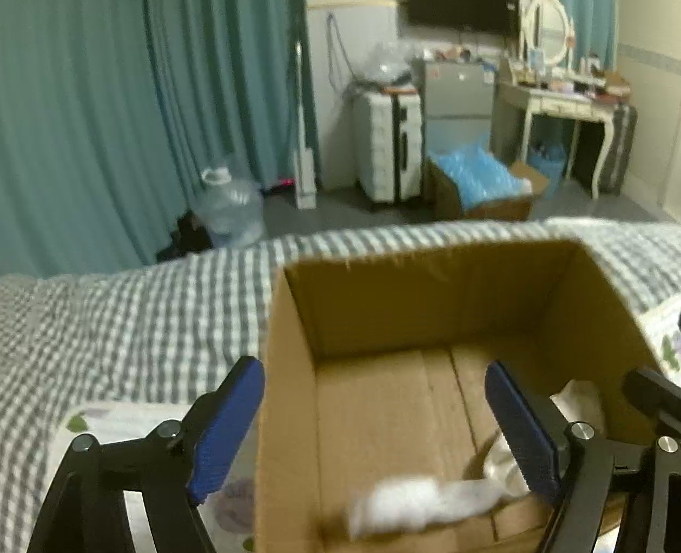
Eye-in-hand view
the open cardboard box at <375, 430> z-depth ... 0.23 m
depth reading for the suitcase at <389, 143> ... 1.52 m
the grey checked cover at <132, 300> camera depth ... 0.36 m
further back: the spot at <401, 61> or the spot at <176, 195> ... the spot at <176, 195>
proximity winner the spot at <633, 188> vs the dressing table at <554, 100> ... the dressing table at <554, 100>
